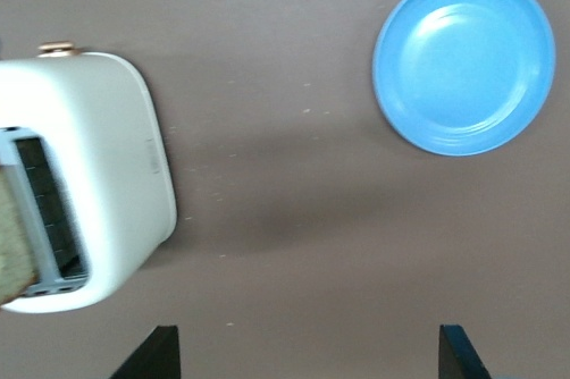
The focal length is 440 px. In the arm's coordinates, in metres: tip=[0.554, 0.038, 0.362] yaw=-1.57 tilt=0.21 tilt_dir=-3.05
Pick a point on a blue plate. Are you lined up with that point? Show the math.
Blue plate: pixel (464, 56)
Where the gripper would land: (322, 129)
Offset right in the image ≈ 0.160 m
Offset up in the image ≈ 0.081 m
Image right, in the arm's axes = (cos(yaw), sin(yaw)) = (cos(-1.57), sin(-1.57)) = (0.001, -1.000)
Image up, in the arm's axes = (-sin(yaw), cos(yaw)) = (1.000, 0.001)
Move = offset right × image right + offset up × image up = 0.160 × (0.001, -1.000) + 0.081 × (1.000, 0.001) = (0.081, -0.160) m
Target = tip + move = (0.554, 0.038) + (0.081, -0.160) = (0.635, -0.122) m
Length of the move = √(0.081² + (-0.160)²) = 0.179 m
Lined up (within 0.02 m)? 0.179 ≥ 0.02, so no
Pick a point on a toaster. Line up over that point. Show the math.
Toaster: pixel (64, 117)
Where the gripper would land: (322, 129)
Offset right in the image ≈ -0.204 m
Offset up in the image ≈ 0.047 m
Image right, in the arm's axes = (cos(yaw), sin(yaw)) = (cos(-1.57), sin(-1.57)) = (0.001, -1.000)
Image up, in the arm's axes = (-sin(yaw), cos(yaw)) = (1.000, 0.001)
Move = offset right × image right + offset up × image up = -0.204 × (0.001, -1.000) + 0.047 × (1.000, 0.001) = (0.047, 0.204) m
Target = tip + move = (0.554, 0.038) + (0.047, 0.204) = (0.601, 0.242) m
Length of the move = √(0.047² + 0.204²) = 0.209 m
Lined up before the move (within 0.02 m)? 0.209 ≥ 0.02, so no
